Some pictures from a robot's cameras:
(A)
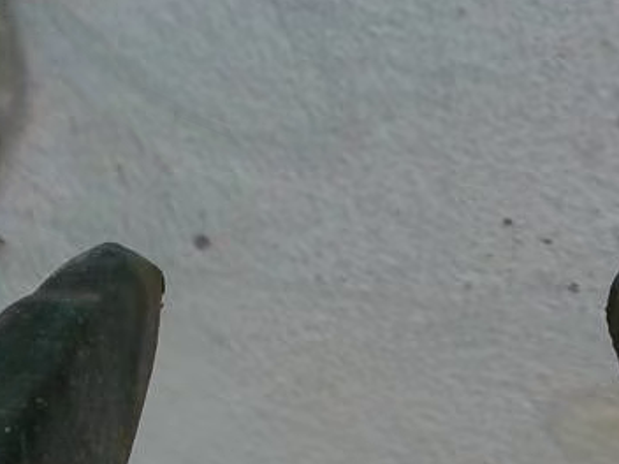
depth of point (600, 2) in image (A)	0.12 m
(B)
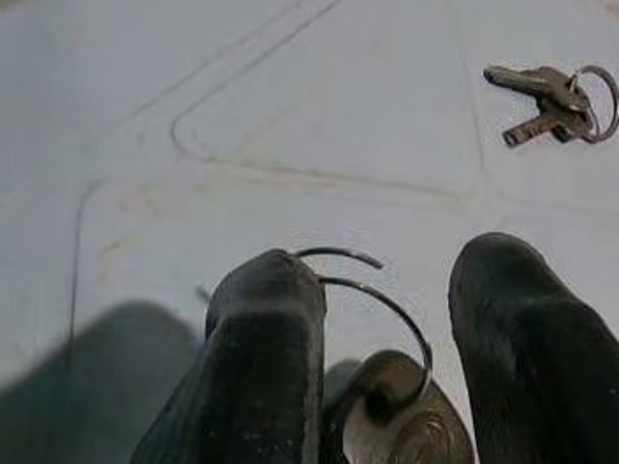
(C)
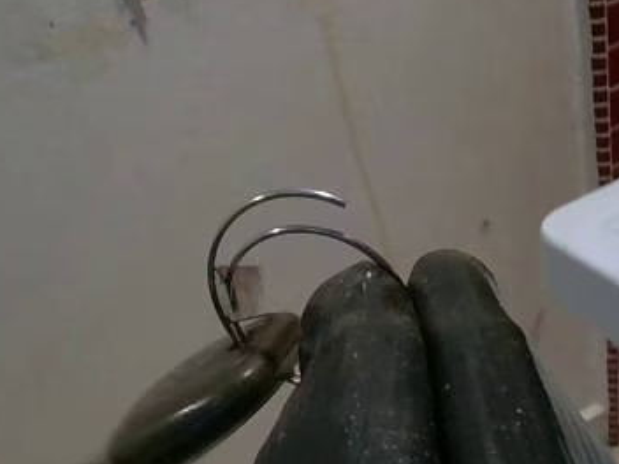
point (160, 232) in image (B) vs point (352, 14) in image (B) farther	point (352, 14) in image (B)
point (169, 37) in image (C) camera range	0.68 m
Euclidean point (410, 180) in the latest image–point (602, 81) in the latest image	0.26 m
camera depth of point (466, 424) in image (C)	0.06 m
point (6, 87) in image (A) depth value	0.15 m
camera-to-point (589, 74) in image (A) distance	0.12 m
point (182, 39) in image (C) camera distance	0.69 m
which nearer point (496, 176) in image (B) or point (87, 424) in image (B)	point (87, 424) in image (B)
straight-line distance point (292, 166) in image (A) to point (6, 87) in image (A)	0.06 m
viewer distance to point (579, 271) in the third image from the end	0.14 m
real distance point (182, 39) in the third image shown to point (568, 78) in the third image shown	0.46 m
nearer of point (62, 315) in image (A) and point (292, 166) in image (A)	point (62, 315) in image (A)
